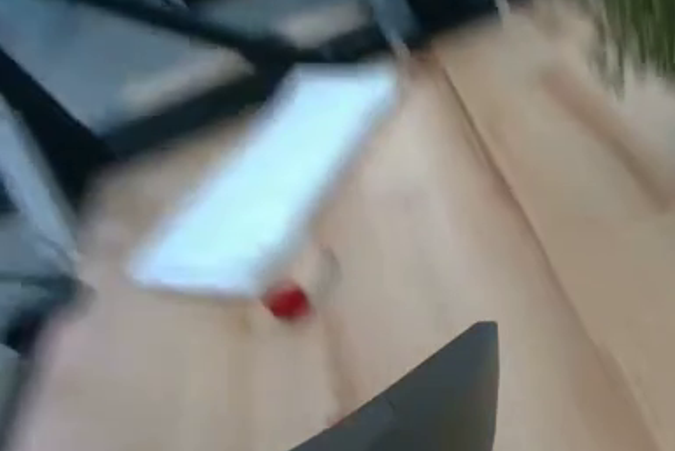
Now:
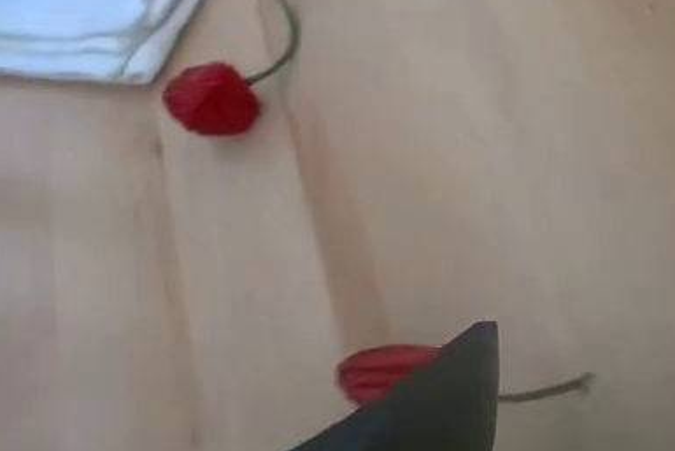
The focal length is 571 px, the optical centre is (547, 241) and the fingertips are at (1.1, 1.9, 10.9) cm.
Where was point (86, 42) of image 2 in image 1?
[221, 266]
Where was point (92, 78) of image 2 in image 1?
[219, 288]
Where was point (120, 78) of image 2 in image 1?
[235, 288]
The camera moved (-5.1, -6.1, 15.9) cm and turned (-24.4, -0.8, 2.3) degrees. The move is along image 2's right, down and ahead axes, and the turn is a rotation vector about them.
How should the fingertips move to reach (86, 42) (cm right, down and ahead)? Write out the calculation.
In image 1: (221, 266)
Lens distortion: small
With the camera's turn undone = (221, 266) rotated by (24.4, 0.8, -2.3) degrees = (205, 27)
Shift in x = 205 − 86 = 119 px
Pixels from centre = 205 − 547 = -342 px
Depth = (focal length × move right − pixels from centre × move ahead) / shift = (571 × (-5.1) − (-342) × 15.9) / 119 = (-2912.1 − (-5437.8)) / 119 = 2525.7 / 119 = 21.2 cm
Right of the camera ≈ -17.3 cm
Down from the camera ≈ -7.5 cm
Offset = (right, down, depth) − fingertips = (-17.3, -7.5, 21.2) − (1.1, 1.9, 10.9) = (-18.4, -9.4, 10.3) cm
Would closing now pinch that exact spot? no
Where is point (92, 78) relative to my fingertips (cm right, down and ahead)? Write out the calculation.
In image 1: (219, 288)
Lens distortion: small
With the camera's turn undone = (219, 288) rotated by (24.4, 0.8, -2.3) degrees = (210, 51)
Shift in x = 210 − 92 = 118 px
Pixels from centre = 210 − 547 = -337 px
Depth = (focal length × move right − pixels from centre × move ahead) / shift = (571 × (-5.1) − (-337) × 15.9) / 118 = (-2912.1 − (-5358.3)) / 118 = 2446.2 / 118 = 20.7 cm
Right of the camera ≈ -16.7 cm
Down from the camera ≈ -6.0 cm
Offset = (right, down, depth) − fingertips = (-16.7, -6.0, 20.7) − (1.1, 1.9, 10.9) = (-17.8, -7.9, 9.8) cm
Would closing now pinch that exact spot? no
